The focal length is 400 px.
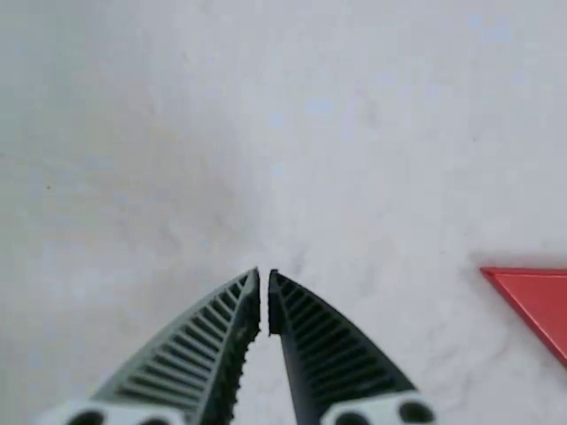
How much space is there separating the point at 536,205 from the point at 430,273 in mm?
45

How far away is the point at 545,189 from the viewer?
146 millimetres

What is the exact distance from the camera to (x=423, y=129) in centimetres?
14.3

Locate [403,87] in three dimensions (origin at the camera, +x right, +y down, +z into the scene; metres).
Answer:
(0.042, -0.046, 0.142)

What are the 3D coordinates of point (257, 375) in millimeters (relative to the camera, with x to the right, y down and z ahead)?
(-10, 59, 149)

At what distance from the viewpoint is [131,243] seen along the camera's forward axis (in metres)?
0.14

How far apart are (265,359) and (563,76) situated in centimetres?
14.9

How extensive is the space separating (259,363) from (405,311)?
0.189 feet

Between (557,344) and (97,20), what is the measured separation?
203 millimetres

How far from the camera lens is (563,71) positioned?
0.469 ft

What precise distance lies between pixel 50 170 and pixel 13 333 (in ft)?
0.20

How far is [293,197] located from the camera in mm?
144

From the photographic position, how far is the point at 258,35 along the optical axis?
5.51 inches

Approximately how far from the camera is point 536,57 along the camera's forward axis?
5.61 inches

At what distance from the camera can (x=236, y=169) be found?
0.470ft

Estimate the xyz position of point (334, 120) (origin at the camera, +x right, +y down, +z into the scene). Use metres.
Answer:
(0.018, -0.034, 0.143)

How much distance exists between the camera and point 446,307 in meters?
0.15

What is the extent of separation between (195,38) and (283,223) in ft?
0.23
